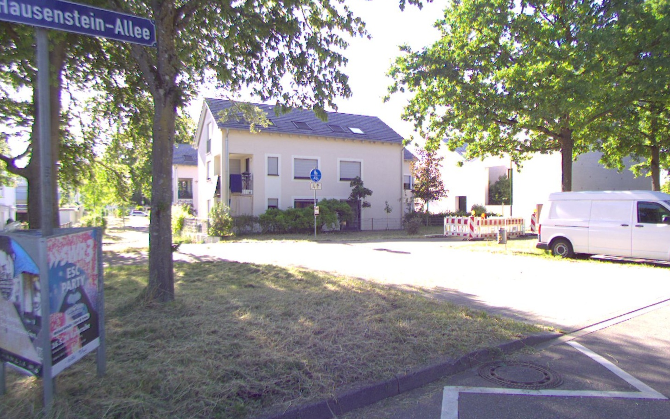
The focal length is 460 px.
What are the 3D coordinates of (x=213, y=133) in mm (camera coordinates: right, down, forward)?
(-8857, -5315, 33937)

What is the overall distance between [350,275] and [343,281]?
1.59 m

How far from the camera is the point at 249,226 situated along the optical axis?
32083 mm

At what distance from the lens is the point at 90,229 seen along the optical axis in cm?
348

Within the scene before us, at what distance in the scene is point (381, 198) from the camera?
3666cm

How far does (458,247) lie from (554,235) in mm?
3553

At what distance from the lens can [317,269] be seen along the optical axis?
11.1 m

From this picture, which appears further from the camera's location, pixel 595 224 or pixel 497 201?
pixel 497 201

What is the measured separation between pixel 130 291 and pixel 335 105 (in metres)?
4.21

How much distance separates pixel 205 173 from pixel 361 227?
42.4 feet

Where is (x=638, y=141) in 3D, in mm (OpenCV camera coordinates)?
(16836, -3621, 24871)

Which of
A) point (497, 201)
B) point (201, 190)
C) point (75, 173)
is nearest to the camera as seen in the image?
point (75, 173)

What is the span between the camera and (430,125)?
21.6 meters

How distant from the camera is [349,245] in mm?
17870

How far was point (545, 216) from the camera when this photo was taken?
48.2 feet

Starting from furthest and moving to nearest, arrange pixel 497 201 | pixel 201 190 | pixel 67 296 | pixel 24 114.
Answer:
pixel 497 201
pixel 201 190
pixel 24 114
pixel 67 296

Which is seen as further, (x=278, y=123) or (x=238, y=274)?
(x=278, y=123)

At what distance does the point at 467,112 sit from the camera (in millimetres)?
18689

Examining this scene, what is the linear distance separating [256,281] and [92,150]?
1451 centimetres

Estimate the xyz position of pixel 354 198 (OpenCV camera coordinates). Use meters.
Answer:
(1.43, -0.78, 32.77)

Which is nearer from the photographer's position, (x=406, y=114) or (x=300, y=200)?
(x=406, y=114)

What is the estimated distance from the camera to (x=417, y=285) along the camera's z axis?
900 centimetres

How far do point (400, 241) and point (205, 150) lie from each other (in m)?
22.3
